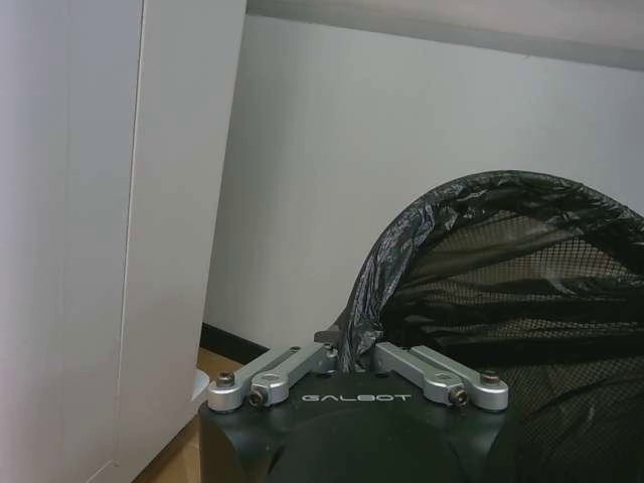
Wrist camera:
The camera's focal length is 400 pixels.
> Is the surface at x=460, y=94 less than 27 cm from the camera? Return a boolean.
False
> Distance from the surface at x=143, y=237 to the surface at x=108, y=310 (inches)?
Around 3.1 in.
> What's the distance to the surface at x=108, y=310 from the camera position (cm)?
Around 38.2 cm.
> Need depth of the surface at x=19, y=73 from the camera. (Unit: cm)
Around 24.7 cm.
